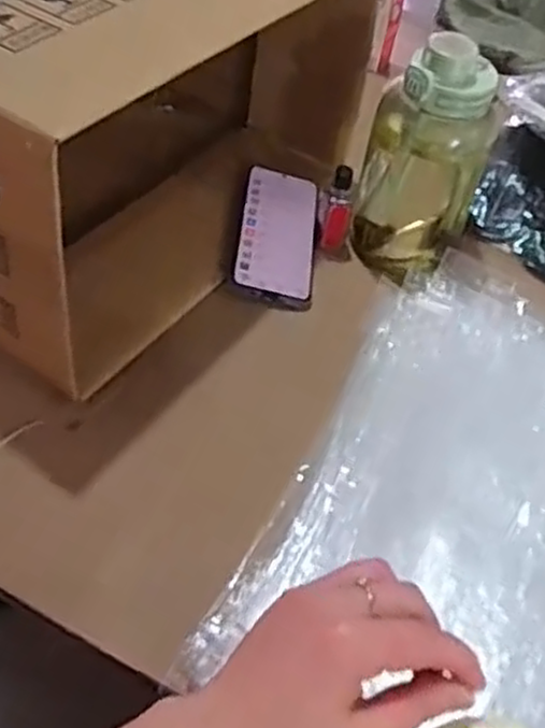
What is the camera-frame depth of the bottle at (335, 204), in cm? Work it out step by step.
Opposite edges: (342, 164), (332, 256)
Actual size across the line of sight: about 8.7 cm
Size in the image = sqrt((342 - 332)^2 + (256 - 164)^2) = 93 px
Focal length: about 780 px
Distance = focal length * actual size / size in the image = 780 * 8.7 / 93 = 73.0 cm
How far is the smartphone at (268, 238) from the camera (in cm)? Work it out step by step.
Opposite edges: (287, 174), (268, 301)
Actual size across the line of sight: about 12.3 cm
Size in the image = sqrt((287 - 268)^2 + (301 - 174)^2) = 128 px
Distance = focal length * actual size / size in the image = 780 * 12.3 / 128 = 75.0 cm
